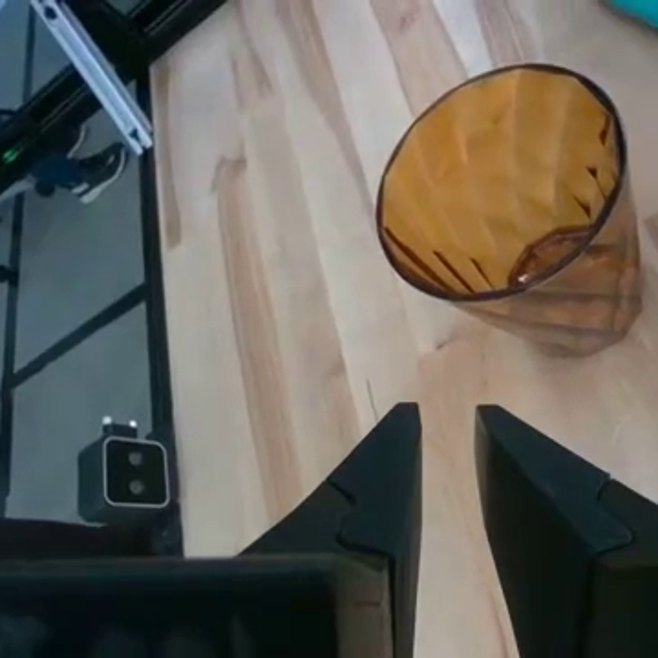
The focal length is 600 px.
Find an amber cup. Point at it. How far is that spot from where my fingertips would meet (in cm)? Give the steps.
Where the fingertips would meet: at (463, 429), depth ≈ 10.9 cm
Amber cup: at (518, 201), depth ≈ 27.4 cm
Forward = object depth - fingertip depth = 27.4 - 10.9 = 16.5 cm
Right of the fingertips ≈ 4.1 cm
Down from the fingertips ≈ -7.6 cm
Straight-line distance = √(forward² + right² + down²) = √(16.5² + 4.1² + (-7.6)²) = 18.6 cm
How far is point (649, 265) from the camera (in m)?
0.280
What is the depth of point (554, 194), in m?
0.273
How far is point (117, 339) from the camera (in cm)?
188.0
